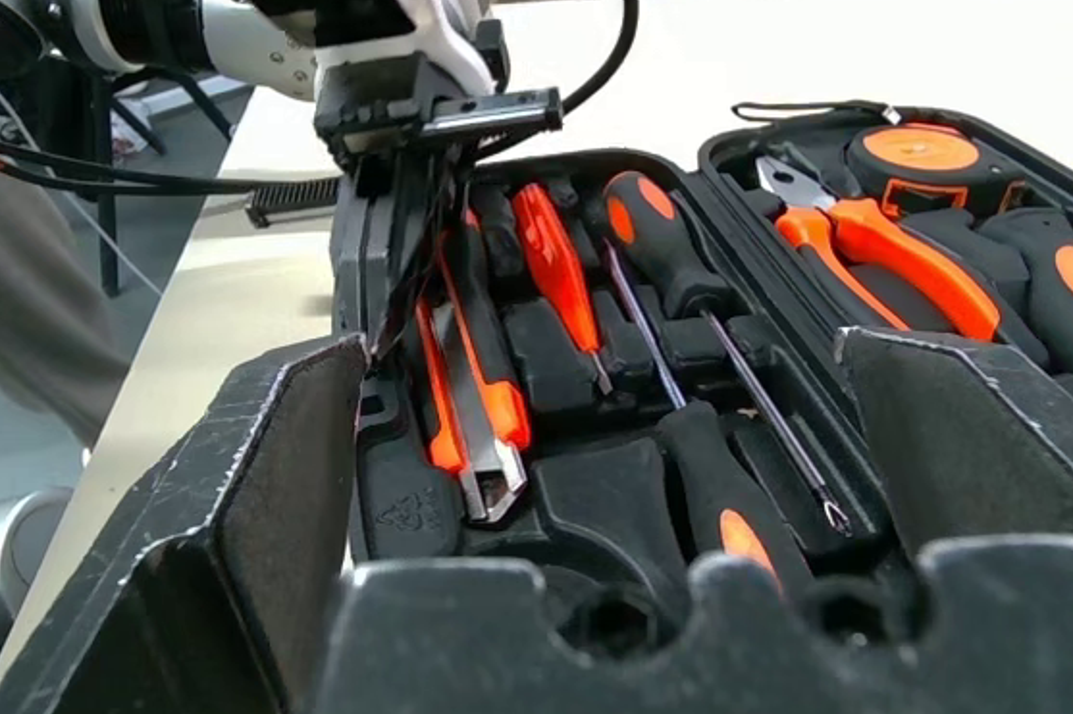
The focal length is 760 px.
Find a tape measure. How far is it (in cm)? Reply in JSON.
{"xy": [919, 166], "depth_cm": 30.3}
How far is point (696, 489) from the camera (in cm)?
20.0
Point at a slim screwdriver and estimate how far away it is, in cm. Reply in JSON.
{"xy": [646, 222], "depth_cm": 29.0}
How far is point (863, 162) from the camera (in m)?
0.31
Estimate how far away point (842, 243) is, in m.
0.29
